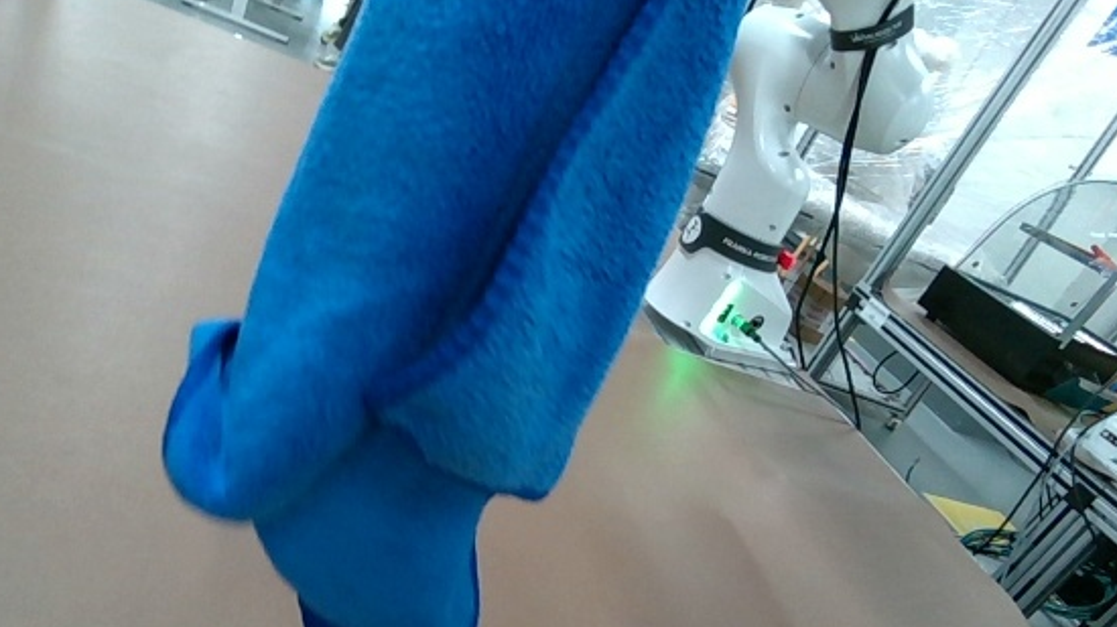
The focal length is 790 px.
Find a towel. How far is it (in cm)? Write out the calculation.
Location: (490, 179)
Edges: (307, 143), (637, 310)
Size in pixels = √((637 - 307)² + (310 - 143)²) = 370 px
Real size ≈ 7.8 cm
Depth = focal length × real size / size in pixels = 790 × 7.8 / 370 = 16.7 cm
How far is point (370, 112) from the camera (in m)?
0.154
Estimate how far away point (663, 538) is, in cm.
59.7
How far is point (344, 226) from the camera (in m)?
0.160
